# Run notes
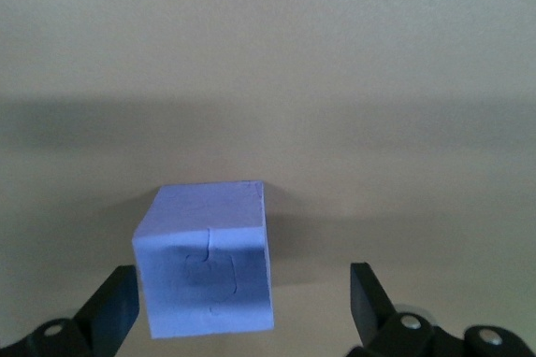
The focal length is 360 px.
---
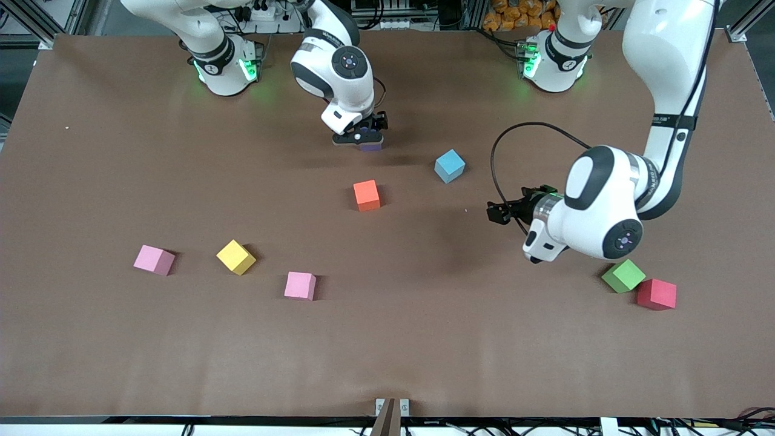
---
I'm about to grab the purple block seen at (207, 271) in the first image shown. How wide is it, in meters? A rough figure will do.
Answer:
0.06 metres.
